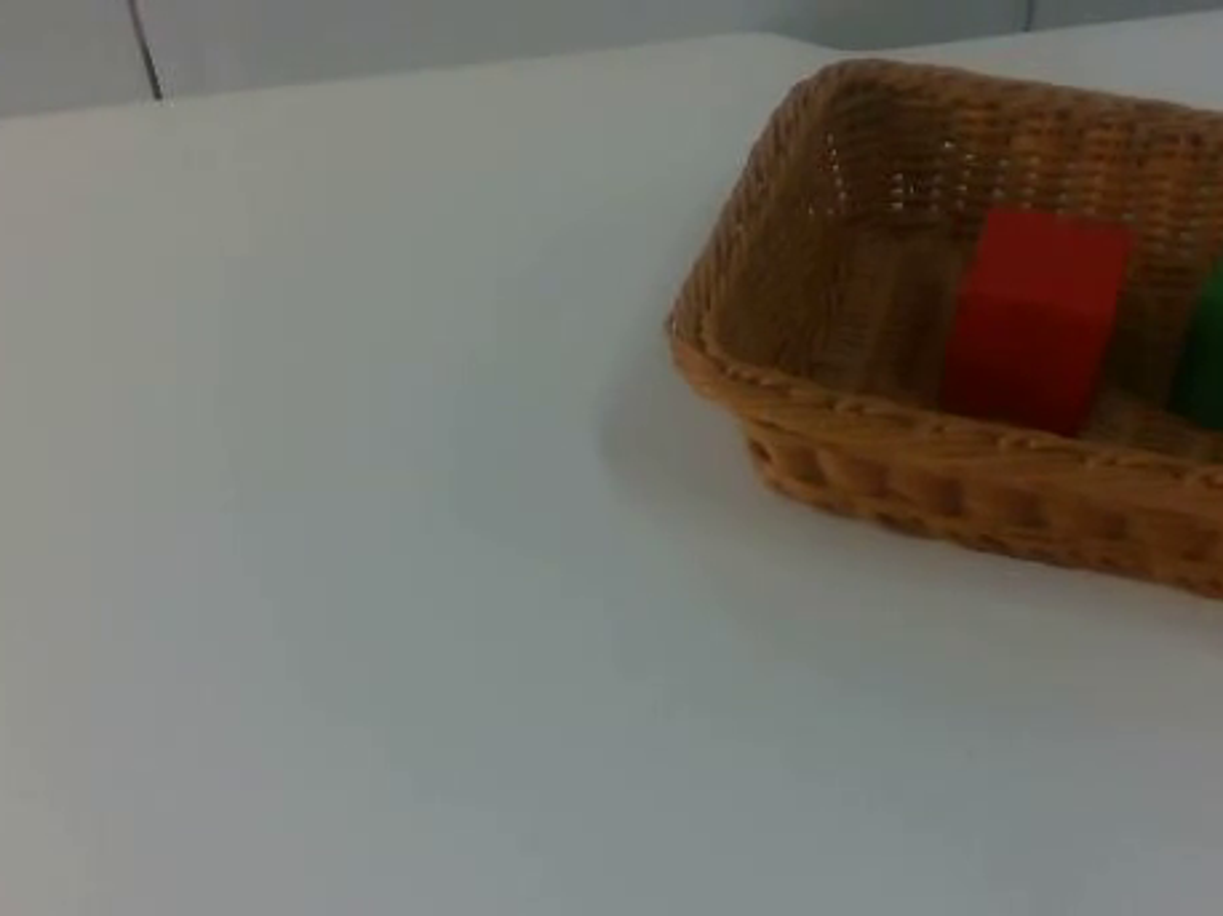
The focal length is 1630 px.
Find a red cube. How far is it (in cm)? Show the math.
Position in the image: (1040, 313)
Edge pixels: (957, 302), (1111, 336)
Size in the image = sqrt((1111 - 957)^2 + (336 - 302)^2) = 158 px
True size: about 4.9 cm
Depth = focal length * true size / size in the image = 1630 * 4.9 / 158 = 50.6 cm
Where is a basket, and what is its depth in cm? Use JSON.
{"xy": [1005, 495], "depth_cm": 49.7}
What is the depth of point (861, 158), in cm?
60.6
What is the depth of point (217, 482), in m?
0.567
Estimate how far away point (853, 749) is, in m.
0.485
